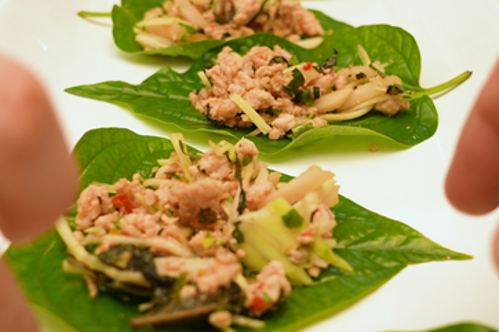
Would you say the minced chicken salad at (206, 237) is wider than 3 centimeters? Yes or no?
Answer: yes
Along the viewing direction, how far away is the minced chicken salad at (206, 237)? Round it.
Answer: 20 centimeters
